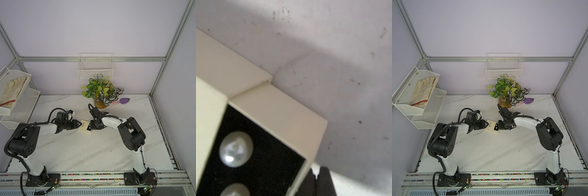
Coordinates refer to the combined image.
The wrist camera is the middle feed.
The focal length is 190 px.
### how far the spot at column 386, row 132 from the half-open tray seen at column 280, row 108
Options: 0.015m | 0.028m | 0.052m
0.052m

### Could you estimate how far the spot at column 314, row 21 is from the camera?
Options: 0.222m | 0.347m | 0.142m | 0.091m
0.091m

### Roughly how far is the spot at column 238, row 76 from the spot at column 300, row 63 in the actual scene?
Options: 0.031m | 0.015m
0.031m

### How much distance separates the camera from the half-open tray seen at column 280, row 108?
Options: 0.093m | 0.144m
0.093m

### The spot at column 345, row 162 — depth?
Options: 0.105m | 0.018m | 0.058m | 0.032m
0.105m

